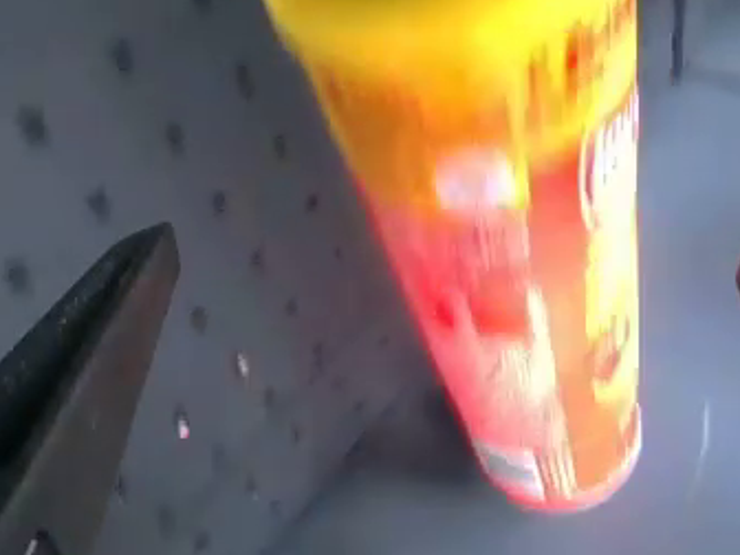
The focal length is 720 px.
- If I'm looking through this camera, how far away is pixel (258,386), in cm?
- Pixel (258,386) sits about 23 cm away.
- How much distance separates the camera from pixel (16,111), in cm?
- Estimated at 15 cm.
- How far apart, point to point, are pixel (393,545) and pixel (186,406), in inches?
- Estimated: 4 in.
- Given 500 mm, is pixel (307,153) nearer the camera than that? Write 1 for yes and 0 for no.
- 1
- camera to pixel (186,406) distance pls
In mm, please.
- About 214 mm.
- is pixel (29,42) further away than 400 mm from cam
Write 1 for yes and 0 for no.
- 0
